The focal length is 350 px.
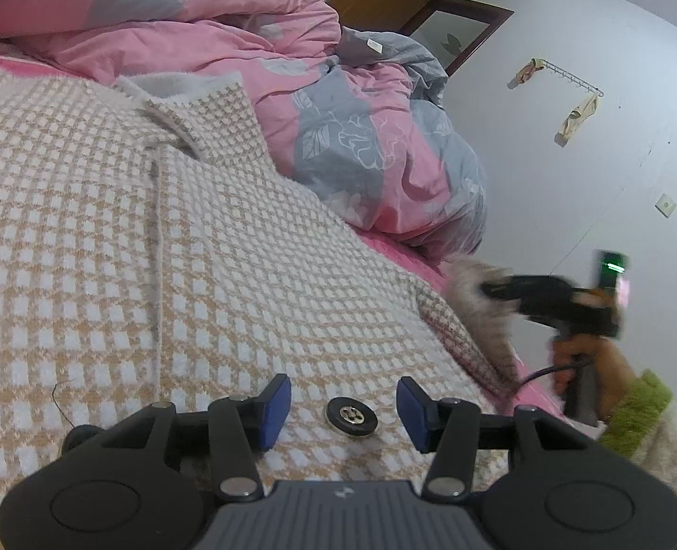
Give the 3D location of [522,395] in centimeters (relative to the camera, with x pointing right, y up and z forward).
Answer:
(28.0, -17.8, 45.6)

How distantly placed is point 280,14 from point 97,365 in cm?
67.5

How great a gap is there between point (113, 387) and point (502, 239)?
5.257 feet

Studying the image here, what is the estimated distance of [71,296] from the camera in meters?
0.104

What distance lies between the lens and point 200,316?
14.1 centimetres

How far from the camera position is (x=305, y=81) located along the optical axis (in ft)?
1.633

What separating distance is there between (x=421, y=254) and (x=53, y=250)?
0.692 metres

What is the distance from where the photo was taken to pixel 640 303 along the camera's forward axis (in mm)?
1036

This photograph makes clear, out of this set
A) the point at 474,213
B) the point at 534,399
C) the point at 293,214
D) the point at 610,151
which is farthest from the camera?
the point at 610,151

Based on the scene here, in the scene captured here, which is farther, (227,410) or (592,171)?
(592,171)

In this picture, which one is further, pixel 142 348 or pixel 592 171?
pixel 592 171

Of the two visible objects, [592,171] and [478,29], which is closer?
[592,171]

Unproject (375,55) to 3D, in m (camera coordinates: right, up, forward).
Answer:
(0.076, 0.461, 0.630)

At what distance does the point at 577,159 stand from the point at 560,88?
449 mm

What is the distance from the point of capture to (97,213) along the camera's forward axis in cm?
14.7

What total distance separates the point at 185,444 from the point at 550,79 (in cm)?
207.9

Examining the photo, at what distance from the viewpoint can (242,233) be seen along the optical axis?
22.7 cm

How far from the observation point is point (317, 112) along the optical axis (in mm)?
453

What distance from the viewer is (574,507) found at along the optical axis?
1.70 inches

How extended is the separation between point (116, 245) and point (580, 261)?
1.564 metres

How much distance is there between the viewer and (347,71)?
2.073 feet

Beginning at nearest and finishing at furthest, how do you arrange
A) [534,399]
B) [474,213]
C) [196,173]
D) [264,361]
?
[264,361], [196,173], [534,399], [474,213]

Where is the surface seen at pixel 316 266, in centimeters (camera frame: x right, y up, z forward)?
(-1.7, 0.7, 27.1)
